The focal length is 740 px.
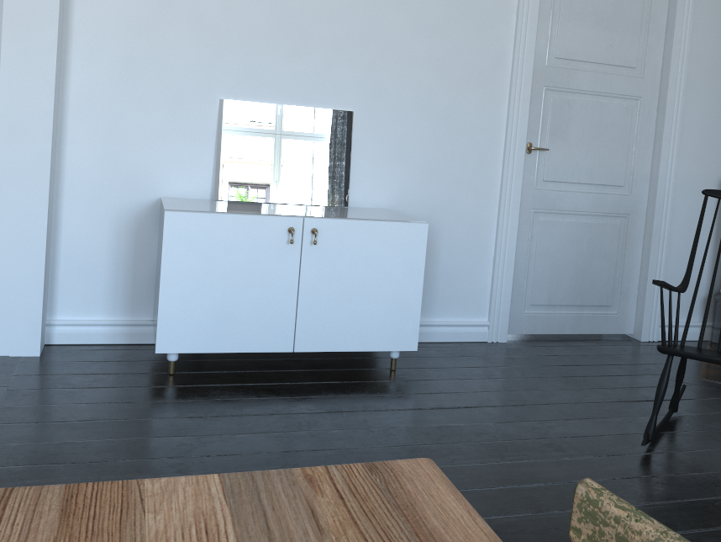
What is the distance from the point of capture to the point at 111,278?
366 cm

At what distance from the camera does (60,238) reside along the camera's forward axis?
3.55 m

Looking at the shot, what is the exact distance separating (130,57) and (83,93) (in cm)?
28

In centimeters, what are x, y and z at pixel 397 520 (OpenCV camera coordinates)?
(4, 26, 81)

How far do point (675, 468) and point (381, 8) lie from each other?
8.30 ft

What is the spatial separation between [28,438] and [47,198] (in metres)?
1.17

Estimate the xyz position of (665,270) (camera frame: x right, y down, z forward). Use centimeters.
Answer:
(188, 0, 457)

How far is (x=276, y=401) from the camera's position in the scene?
10.3 feet

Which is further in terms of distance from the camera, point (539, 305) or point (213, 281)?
point (539, 305)

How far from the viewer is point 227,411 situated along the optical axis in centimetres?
299

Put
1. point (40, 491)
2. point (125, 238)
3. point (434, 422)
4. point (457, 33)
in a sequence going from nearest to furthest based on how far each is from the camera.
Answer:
point (40, 491) < point (434, 422) < point (125, 238) < point (457, 33)

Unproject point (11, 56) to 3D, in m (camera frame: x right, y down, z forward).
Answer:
(-1.52, -0.93, 3.15)

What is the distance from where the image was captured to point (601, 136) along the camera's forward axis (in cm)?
435

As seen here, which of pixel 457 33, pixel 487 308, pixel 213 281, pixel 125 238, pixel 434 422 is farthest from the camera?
pixel 487 308

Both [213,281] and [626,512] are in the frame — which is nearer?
[626,512]

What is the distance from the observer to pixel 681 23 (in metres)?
4.27

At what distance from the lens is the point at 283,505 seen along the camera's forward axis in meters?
0.83

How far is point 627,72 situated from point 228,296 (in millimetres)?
2752

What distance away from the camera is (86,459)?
2501 millimetres

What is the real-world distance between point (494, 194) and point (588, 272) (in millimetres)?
835

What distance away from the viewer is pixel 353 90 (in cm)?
381

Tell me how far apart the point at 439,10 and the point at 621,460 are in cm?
240

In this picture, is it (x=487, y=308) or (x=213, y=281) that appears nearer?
(x=213, y=281)
